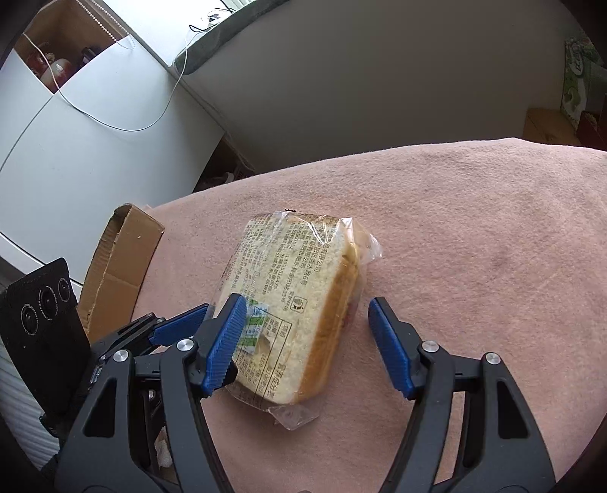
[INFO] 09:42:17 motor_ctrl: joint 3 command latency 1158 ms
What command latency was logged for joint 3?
1158 ms.
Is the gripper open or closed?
It is open.
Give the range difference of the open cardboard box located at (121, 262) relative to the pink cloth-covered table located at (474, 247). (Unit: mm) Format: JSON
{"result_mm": 132}
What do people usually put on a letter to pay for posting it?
A postage stamp.
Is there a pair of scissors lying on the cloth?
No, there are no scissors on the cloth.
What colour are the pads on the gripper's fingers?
Blue.
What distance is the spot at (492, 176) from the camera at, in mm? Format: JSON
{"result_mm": 119}
